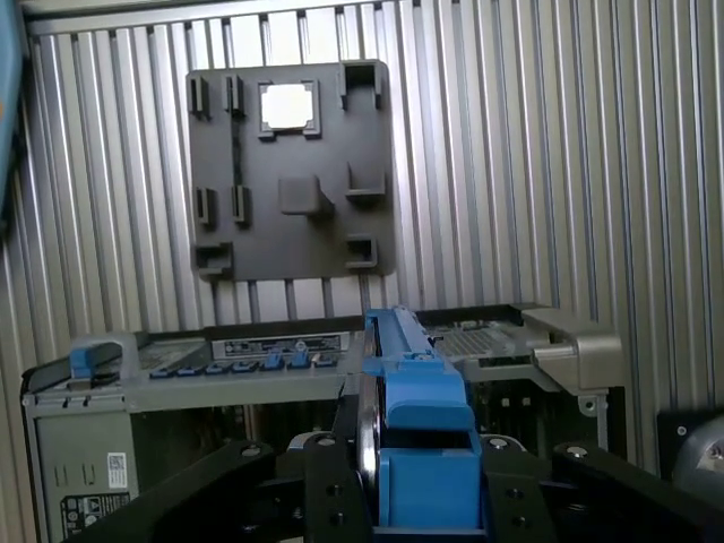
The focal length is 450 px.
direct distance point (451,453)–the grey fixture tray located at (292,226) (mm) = 377
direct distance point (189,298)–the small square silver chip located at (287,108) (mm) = 218
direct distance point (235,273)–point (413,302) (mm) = 185
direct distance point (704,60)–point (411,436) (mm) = 548
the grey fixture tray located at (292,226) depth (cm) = 45.7
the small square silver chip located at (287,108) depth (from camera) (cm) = 44.0
